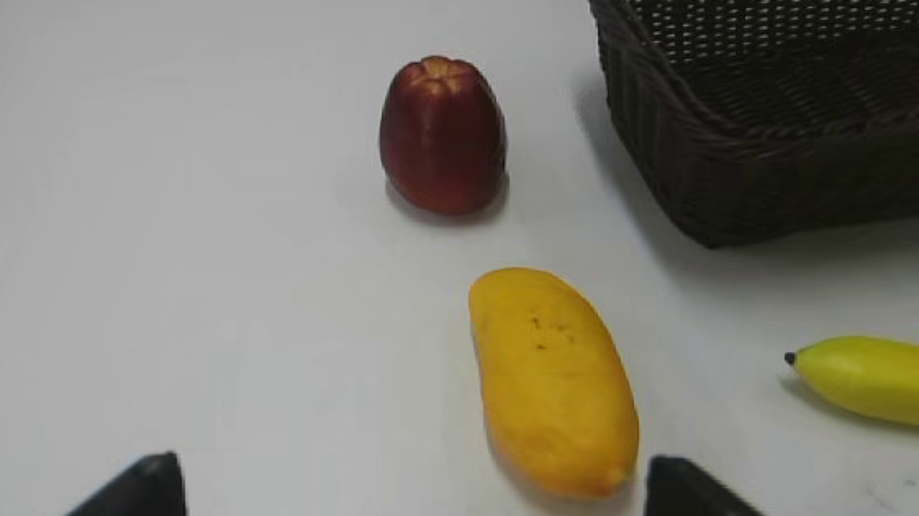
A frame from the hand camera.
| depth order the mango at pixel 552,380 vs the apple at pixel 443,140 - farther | The apple. |
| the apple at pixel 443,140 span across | 7.2 centimetres. |
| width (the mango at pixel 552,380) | 6.3 centimetres. |
